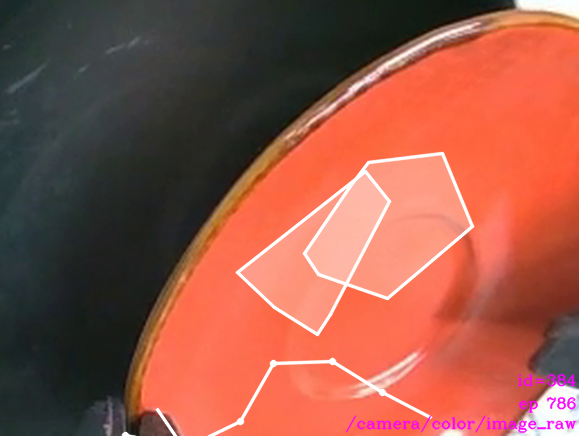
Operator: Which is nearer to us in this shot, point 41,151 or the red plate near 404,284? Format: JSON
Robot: {"result": "point 41,151"}
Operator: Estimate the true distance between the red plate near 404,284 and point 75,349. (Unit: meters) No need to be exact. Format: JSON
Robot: {"result_m": 0.06}
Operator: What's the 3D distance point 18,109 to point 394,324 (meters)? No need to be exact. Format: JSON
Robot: {"result_m": 0.09}
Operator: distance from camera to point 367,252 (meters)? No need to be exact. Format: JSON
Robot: {"result_m": 0.16}
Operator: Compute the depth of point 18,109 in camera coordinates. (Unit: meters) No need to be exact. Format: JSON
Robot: {"result_m": 0.12}
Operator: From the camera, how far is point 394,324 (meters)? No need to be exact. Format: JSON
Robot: {"result_m": 0.17}
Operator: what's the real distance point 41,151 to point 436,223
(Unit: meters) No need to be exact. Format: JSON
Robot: {"result_m": 0.07}
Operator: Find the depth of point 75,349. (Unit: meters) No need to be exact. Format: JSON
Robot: {"result_m": 0.14}
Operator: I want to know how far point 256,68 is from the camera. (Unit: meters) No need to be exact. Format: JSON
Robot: {"result_m": 0.15}
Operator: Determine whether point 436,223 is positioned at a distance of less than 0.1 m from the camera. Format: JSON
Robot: {"result": false}
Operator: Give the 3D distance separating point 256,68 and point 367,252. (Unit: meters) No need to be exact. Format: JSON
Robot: {"result_m": 0.04}
